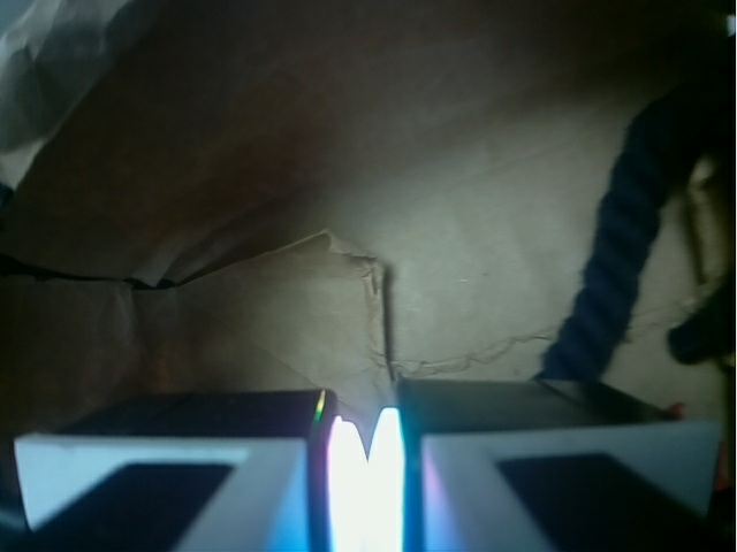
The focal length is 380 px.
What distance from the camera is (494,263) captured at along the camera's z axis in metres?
0.131

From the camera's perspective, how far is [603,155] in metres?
0.120

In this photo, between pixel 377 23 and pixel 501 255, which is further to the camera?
pixel 501 255

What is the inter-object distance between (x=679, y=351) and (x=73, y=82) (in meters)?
0.170

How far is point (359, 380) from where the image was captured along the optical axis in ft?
0.459

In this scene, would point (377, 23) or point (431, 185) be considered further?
point (431, 185)

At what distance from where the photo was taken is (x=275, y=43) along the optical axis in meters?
0.091

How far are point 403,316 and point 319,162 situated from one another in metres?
0.064

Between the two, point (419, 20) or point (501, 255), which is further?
point (501, 255)

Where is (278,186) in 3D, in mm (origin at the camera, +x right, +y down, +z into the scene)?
(-27, -36, 143)

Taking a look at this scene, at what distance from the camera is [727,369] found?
10.4cm

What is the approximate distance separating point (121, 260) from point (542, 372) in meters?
0.150

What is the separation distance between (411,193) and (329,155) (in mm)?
33

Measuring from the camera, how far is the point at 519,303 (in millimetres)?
127

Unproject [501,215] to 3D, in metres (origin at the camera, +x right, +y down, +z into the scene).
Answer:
(0.053, -0.023, 0.131)

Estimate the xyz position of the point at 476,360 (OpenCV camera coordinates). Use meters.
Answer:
(0.043, 0.027, 0.129)

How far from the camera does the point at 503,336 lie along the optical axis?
127 mm

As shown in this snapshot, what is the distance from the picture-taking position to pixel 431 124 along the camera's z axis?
0.129 m

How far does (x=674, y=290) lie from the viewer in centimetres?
11.0

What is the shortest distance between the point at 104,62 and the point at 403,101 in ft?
0.280

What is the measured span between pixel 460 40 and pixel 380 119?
34 millimetres
